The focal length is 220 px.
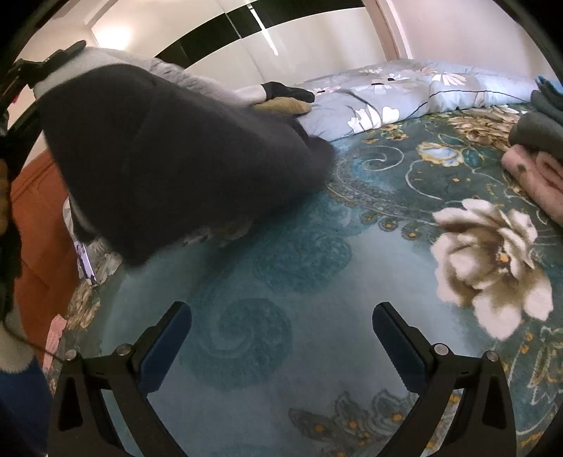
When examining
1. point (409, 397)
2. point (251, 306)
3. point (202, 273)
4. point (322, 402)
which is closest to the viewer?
point (409, 397)

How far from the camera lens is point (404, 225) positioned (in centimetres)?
20.2

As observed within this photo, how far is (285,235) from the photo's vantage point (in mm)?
274

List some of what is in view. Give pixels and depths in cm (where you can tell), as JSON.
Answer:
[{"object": "bedspread", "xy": [317, 281], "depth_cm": 20.8}, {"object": "dark jacket", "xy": [176, 158]}, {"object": "duvet", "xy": [405, 95], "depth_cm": 33.5}]

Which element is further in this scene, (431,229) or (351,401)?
(431,229)

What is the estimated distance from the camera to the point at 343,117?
394 millimetres

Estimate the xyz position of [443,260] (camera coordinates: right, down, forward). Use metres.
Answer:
(0.147, 0.017, 0.155)

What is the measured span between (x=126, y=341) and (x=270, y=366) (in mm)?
278

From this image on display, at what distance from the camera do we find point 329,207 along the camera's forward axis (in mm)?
274

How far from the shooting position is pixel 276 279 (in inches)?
9.17

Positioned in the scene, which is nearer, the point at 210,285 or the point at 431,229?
the point at 431,229

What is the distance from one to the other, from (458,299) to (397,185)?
16.8cm

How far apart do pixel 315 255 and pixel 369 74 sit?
2.979 feet

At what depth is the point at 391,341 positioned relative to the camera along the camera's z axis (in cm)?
8.3

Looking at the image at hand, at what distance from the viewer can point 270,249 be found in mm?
269

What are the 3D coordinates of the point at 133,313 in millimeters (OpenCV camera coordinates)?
(-264, 129, 310)

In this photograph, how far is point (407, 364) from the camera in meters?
0.07

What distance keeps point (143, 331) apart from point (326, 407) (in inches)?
11.35
